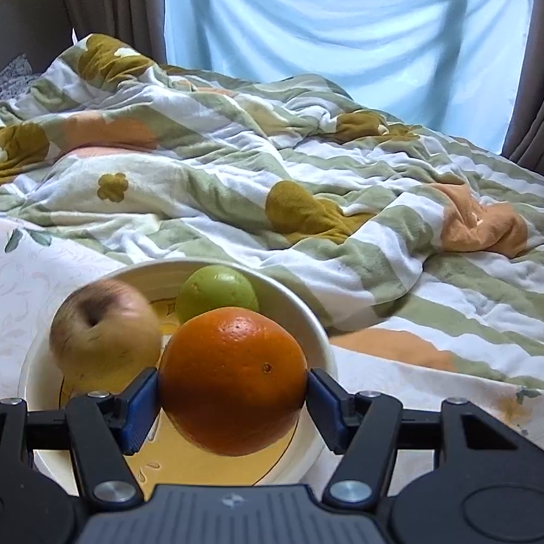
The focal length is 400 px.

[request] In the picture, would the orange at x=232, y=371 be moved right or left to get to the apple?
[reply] left
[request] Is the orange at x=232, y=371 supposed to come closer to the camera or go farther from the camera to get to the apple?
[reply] farther
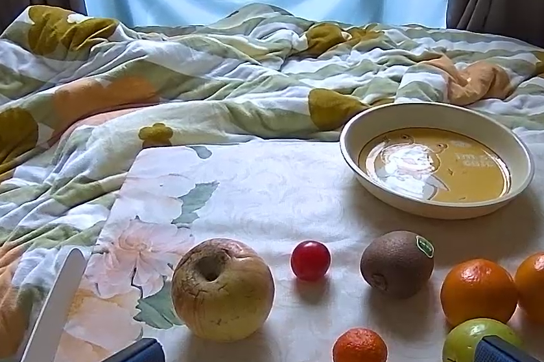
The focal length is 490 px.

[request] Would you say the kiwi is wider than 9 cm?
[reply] no
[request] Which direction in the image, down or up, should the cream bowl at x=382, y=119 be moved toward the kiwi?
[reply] down
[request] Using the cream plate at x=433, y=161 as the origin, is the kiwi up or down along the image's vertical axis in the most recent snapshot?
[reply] down
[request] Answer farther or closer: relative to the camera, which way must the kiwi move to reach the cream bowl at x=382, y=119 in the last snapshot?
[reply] farther
